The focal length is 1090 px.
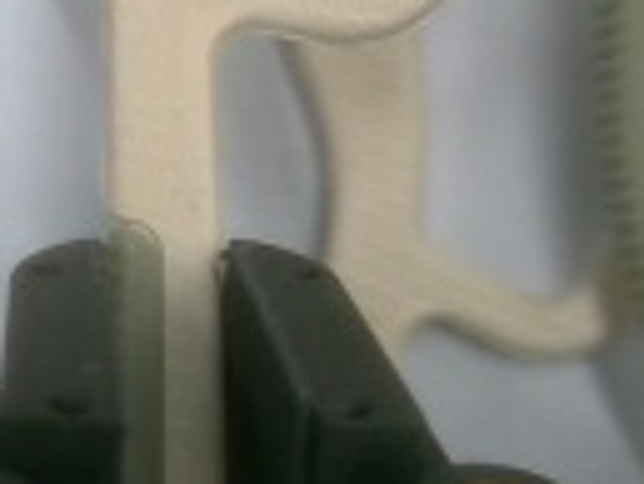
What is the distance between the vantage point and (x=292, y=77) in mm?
136

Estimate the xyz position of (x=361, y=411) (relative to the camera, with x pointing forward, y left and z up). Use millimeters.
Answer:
(75, -2, -11)

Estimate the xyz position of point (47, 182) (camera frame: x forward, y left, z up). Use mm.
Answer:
(130, 34, 7)

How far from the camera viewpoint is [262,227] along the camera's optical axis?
13.3 cm

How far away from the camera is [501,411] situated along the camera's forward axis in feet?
0.444

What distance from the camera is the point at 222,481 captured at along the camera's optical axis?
90mm

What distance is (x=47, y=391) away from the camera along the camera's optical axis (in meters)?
0.074

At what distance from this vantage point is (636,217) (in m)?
0.135

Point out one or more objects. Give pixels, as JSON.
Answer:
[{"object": "cream hanger", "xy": [157, 107]}]

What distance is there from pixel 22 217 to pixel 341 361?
0.205ft

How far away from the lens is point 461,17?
0.460 ft

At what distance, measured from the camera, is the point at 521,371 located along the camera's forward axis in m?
0.136
